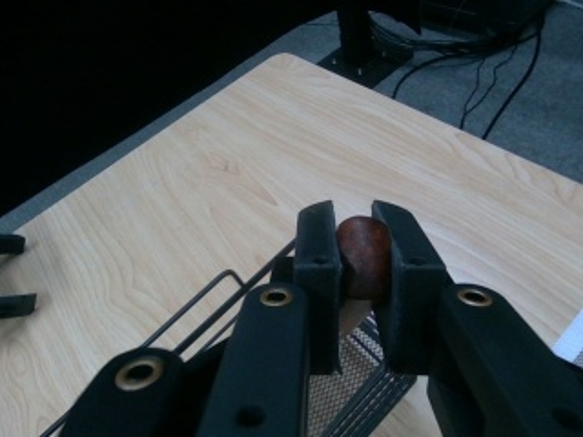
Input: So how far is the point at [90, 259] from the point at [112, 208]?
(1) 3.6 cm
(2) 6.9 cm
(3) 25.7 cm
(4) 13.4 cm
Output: 2
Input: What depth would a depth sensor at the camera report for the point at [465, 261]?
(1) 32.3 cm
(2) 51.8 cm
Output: 1
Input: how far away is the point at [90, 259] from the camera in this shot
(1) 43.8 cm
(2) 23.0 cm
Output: 1
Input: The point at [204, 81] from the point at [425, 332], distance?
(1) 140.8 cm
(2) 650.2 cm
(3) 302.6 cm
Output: 1
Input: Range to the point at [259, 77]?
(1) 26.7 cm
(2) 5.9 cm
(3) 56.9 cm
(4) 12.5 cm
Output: 3
